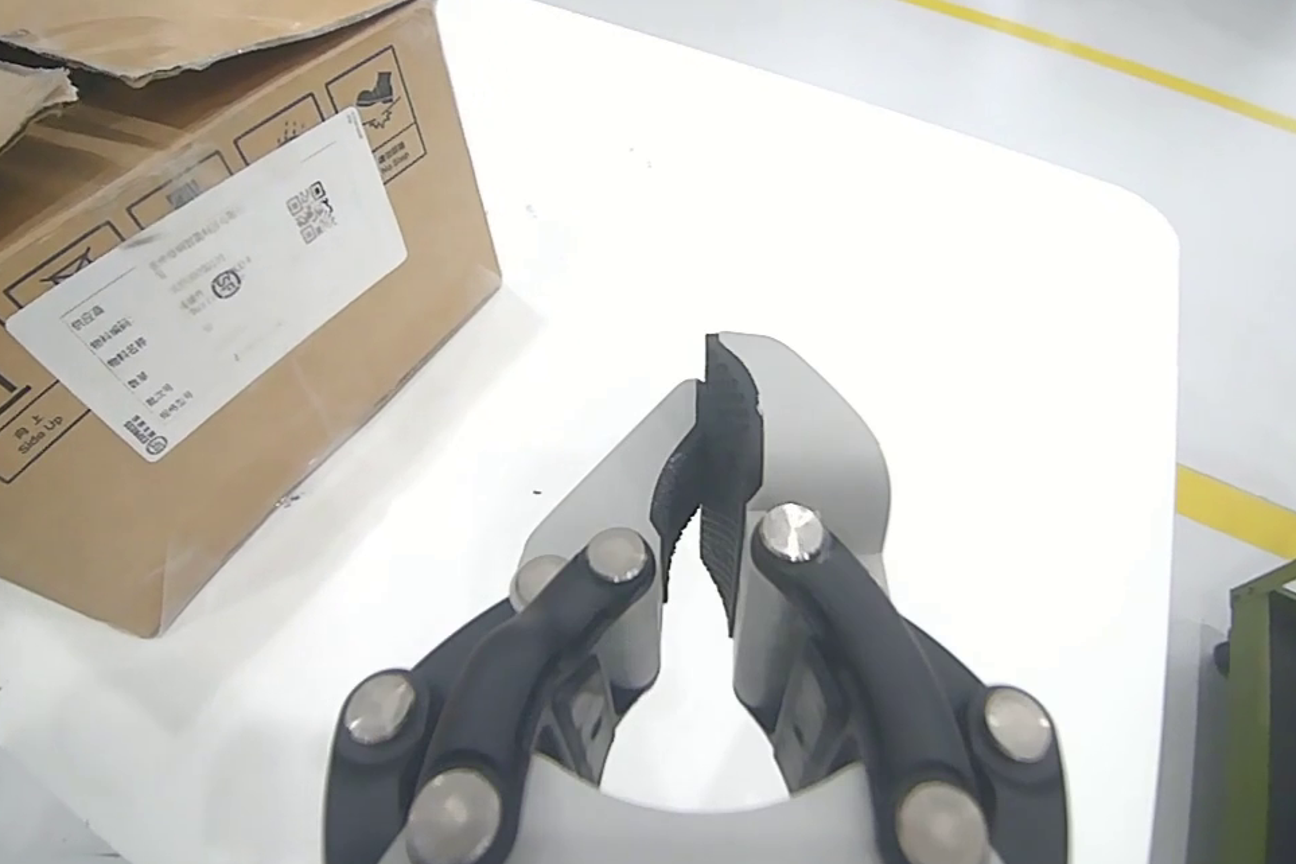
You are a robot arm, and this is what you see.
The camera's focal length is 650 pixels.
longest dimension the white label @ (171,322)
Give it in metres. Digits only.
0.127
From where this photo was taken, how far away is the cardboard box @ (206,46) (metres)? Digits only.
0.195
